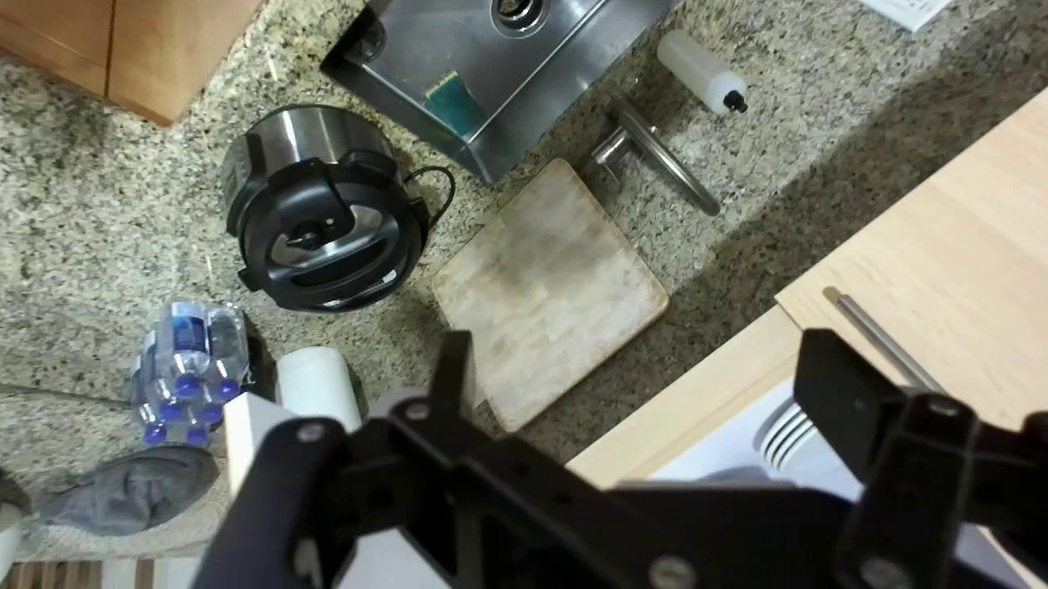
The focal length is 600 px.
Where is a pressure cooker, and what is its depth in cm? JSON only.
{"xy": [327, 213], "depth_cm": 70.2}
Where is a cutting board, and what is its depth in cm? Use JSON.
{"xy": [553, 285], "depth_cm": 105.6}
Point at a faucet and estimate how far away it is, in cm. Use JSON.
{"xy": [663, 156], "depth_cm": 78.2}
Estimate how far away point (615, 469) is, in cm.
65.3
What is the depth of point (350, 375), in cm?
132.7
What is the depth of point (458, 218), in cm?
112.1
